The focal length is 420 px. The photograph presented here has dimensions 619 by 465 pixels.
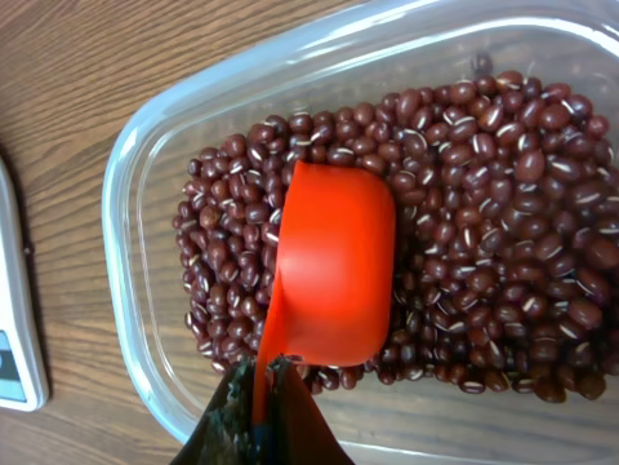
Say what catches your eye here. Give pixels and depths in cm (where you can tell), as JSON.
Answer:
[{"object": "red scoop", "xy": [334, 264], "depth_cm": 10.9}, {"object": "clear tub", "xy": [142, 297]}]

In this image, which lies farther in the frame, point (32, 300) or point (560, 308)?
point (32, 300)

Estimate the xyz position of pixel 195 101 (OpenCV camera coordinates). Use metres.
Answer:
(-0.033, -0.038, 0.118)

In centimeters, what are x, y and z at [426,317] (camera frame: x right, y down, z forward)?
(3.4, 2.5, 12.6)

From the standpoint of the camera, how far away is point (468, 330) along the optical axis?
0.12 metres

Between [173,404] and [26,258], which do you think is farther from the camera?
[26,258]

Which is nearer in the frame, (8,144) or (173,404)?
(173,404)

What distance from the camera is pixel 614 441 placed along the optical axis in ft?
0.48

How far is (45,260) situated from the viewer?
27.9 centimetres

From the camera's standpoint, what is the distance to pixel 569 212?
0.11 meters

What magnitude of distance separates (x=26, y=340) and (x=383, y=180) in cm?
27.9

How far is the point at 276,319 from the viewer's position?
0.332 feet

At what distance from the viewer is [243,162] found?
0.14m

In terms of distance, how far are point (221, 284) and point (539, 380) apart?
0.10 meters

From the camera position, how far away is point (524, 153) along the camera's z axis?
0.368 feet

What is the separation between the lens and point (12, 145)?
28.6 cm

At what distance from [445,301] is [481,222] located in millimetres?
24

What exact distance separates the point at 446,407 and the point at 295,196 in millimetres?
108
